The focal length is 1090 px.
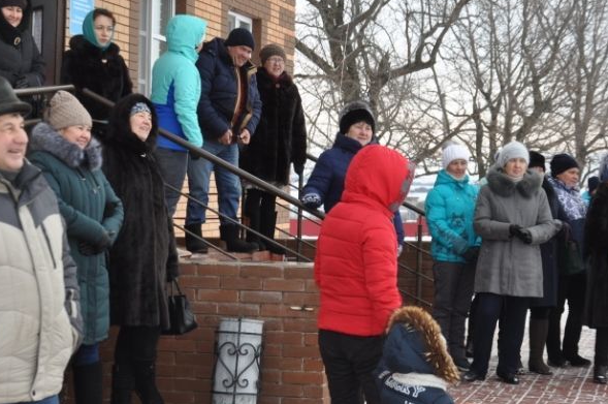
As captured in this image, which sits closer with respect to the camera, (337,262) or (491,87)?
(337,262)

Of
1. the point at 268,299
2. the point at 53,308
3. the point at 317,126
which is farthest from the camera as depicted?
the point at 317,126

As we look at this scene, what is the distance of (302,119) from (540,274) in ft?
8.71

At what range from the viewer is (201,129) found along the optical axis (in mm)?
9355

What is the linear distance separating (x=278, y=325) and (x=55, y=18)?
356cm

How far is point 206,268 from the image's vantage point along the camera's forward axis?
7.92 metres

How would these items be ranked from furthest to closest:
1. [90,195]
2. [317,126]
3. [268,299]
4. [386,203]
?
[317,126] → [268,299] → [90,195] → [386,203]

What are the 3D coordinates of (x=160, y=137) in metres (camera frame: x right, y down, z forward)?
(-1.14, -0.51, 8.79)

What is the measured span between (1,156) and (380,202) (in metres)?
1.91

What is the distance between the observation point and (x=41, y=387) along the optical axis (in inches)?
156

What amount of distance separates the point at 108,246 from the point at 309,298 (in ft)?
5.71

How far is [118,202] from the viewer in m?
6.69

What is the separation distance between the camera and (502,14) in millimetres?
27512

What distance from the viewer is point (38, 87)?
8001 millimetres

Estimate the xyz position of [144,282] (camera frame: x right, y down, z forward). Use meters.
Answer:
(-1.03, 0.52, 7.06)

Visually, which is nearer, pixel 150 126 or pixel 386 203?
pixel 386 203

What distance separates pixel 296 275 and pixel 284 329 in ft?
1.31

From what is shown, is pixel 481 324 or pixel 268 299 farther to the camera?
pixel 481 324

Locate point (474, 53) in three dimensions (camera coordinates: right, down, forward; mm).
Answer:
(4208, -3672, 26812)

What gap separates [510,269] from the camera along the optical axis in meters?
9.23

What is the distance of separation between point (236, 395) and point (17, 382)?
380 centimetres

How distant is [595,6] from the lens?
30382 millimetres

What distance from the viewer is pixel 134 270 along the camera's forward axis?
7054 mm
